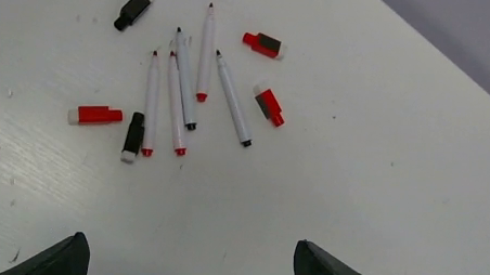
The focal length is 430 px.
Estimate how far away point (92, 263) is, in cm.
33.3
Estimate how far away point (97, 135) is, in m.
0.337
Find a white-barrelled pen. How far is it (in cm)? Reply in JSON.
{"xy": [224, 73], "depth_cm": 37.3}
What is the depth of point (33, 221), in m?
0.320
